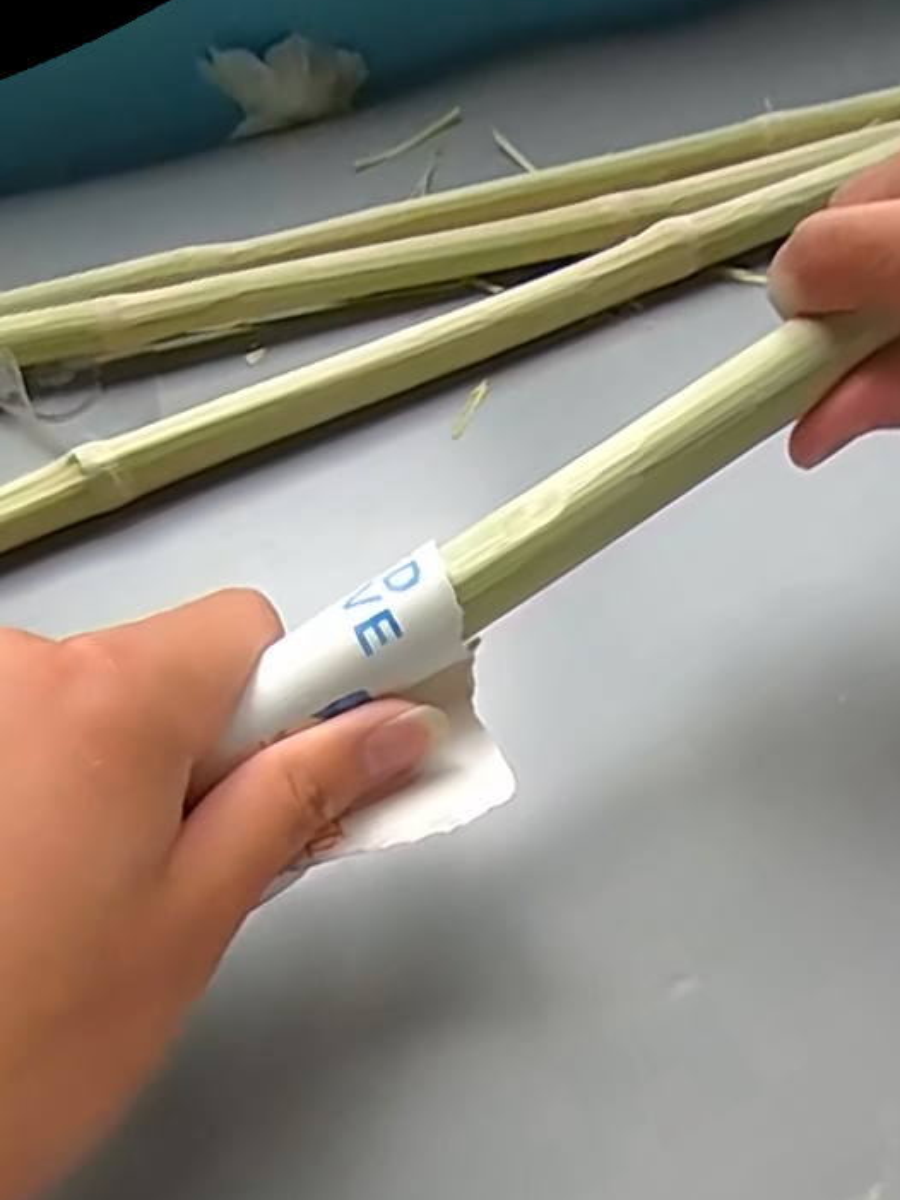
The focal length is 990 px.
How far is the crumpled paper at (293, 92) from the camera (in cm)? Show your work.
Endpoints: (209, 82), (362, 56)
True size ≈ 7.0 cm
Size in the image = √((362 − 209)² + (82 − 56)²) = 155 px
Distance from the camera = focal length × true size / size in the image = 990 × 7.0 / 155 = 44.7 cm
